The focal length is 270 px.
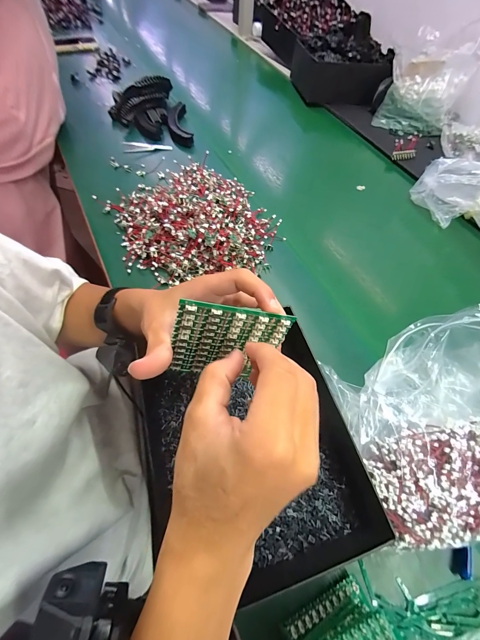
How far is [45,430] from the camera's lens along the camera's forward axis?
0.977 feet

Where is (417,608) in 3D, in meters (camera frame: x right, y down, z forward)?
(0.169, 0.274, 0.259)

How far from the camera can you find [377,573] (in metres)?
0.272

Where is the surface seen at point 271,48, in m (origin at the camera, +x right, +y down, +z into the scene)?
(0.102, -0.891, 0.894)

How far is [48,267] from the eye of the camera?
12.03 inches

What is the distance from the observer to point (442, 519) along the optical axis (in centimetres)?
24.9

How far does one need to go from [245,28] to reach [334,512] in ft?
5.030

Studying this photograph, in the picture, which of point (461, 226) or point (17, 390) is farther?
point (461, 226)

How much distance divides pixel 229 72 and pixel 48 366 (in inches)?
53.16

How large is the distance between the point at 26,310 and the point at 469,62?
112.0 cm

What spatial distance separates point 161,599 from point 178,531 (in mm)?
29

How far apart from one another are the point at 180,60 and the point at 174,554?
1893mm

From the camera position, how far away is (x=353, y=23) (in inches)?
32.16

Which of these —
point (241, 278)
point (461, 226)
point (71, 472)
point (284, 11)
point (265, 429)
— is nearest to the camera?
point (265, 429)

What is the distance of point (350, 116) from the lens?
2.563 feet

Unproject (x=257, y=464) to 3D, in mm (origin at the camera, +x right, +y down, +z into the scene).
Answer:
(8, 66, 124)

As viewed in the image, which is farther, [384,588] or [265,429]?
[384,588]

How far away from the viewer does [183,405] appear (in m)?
0.308

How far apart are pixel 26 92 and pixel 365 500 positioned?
0.785 metres

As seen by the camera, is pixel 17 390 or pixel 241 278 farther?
pixel 17 390

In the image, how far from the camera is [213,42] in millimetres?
1142

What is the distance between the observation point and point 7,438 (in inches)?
9.92

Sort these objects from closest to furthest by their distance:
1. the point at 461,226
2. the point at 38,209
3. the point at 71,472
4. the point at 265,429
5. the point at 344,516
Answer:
the point at 265,429 → the point at 344,516 → the point at 71,472 → the point at 461,226 → the point at 38,209
